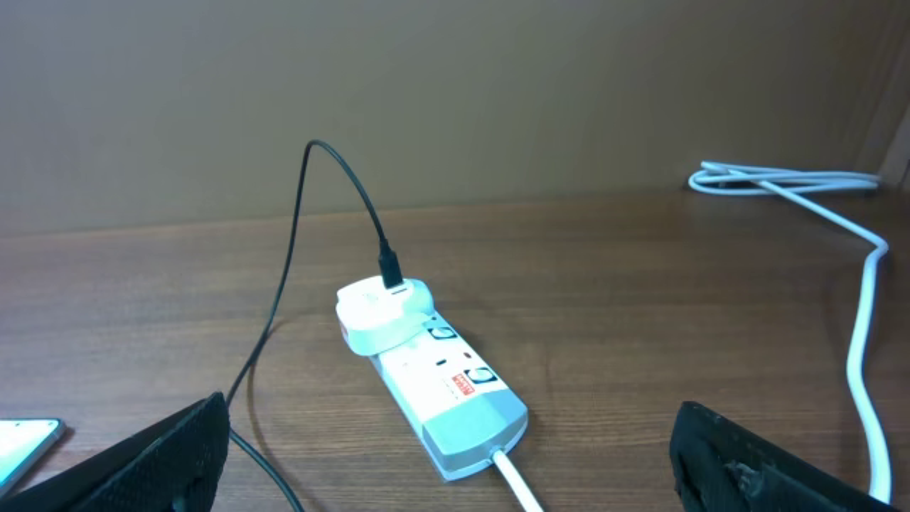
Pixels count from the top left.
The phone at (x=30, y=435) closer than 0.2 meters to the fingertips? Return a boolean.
false

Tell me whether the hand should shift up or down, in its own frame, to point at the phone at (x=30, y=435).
down

